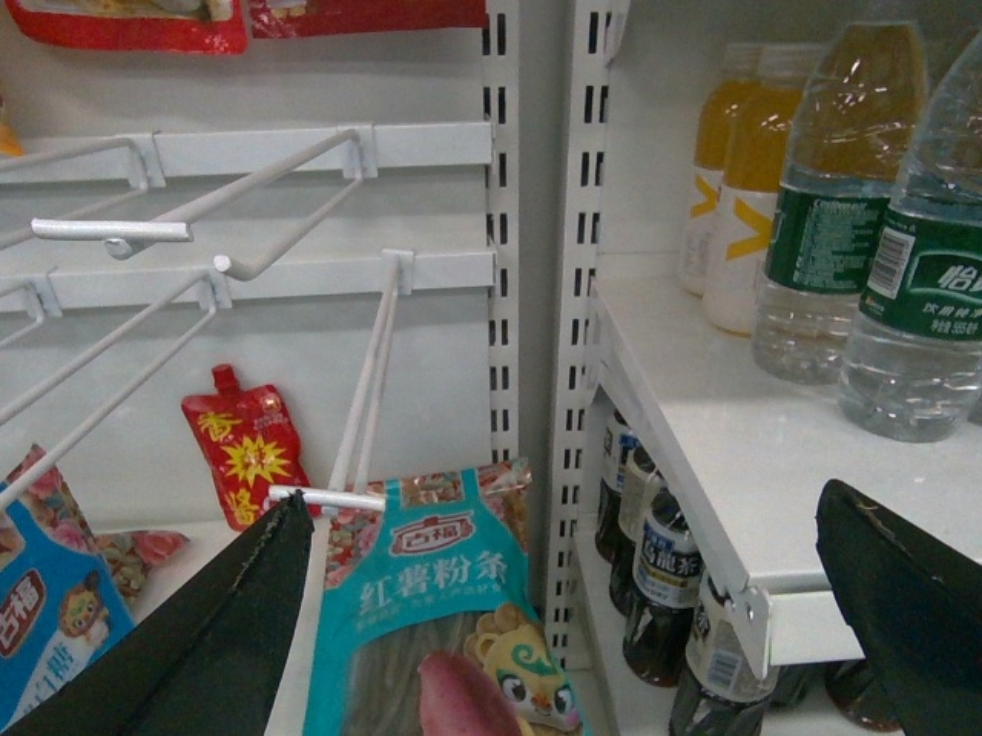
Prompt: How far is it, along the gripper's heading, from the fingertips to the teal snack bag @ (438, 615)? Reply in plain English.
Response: The approach-axis offset between the TCP and the teal snack bag @ (438, 615) is 23.5 centimetres.

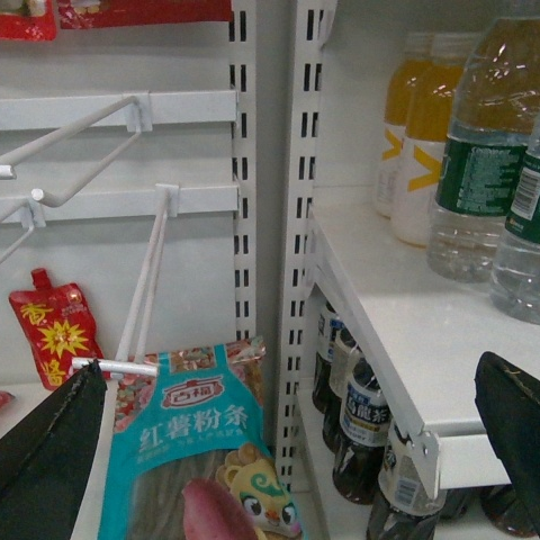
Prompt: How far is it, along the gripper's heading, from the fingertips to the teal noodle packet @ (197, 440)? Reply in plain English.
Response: The approach-axis offset between the TCP and the teal noodle packet @ (197, 440) is 24.9 centimetres.

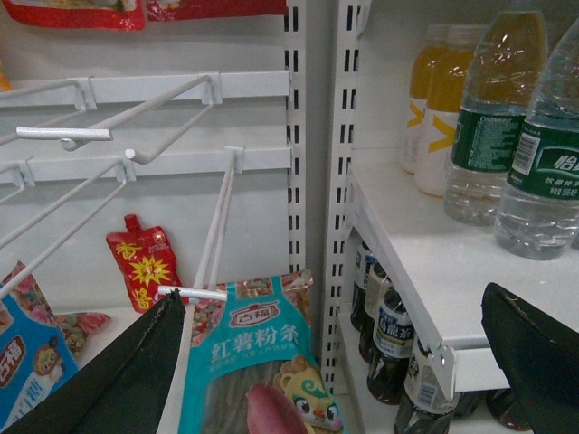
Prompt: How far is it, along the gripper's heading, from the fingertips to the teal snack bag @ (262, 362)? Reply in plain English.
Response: The approach-axis offset between the TCP and the teal snack bag @ (262, 362) is 23.5 centimetres.

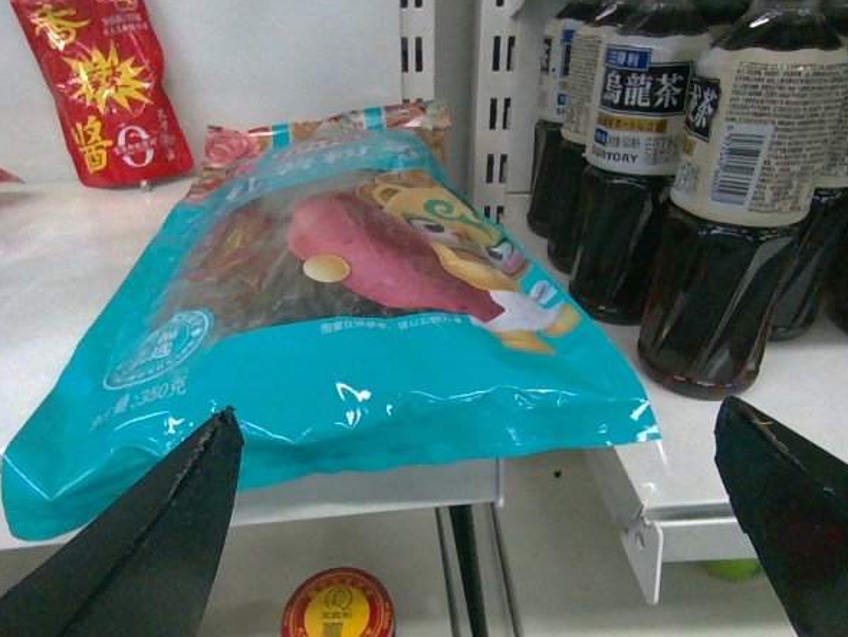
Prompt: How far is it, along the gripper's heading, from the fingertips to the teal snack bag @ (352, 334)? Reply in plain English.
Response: The approach-axis offset between the TCP and the teal snack bag @ (352, 334) is 9.8 centimetres.

